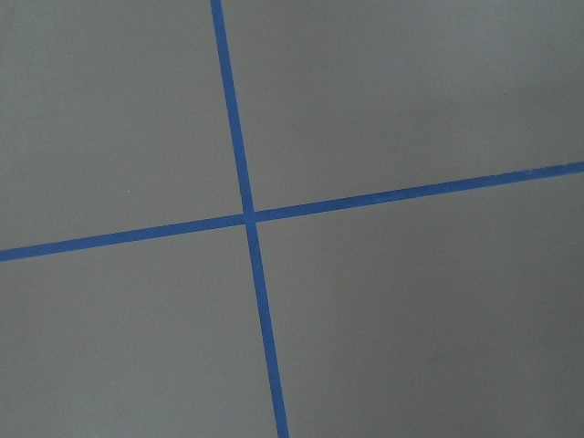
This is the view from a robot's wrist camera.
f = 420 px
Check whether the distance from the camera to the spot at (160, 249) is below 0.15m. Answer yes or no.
no
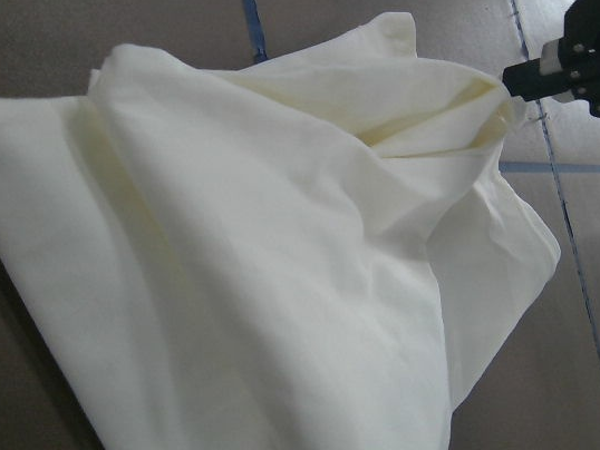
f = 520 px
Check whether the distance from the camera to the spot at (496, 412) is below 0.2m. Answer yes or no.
no
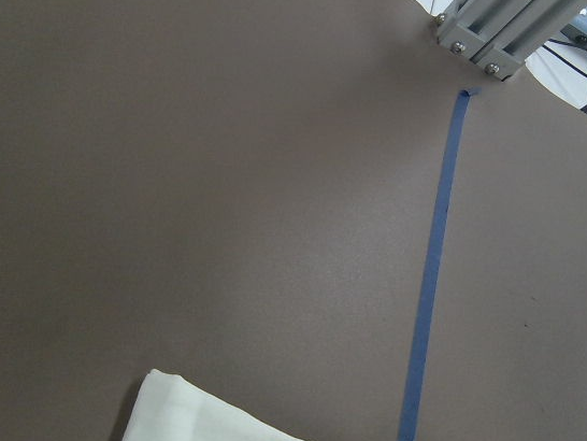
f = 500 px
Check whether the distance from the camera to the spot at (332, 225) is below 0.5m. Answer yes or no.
yes
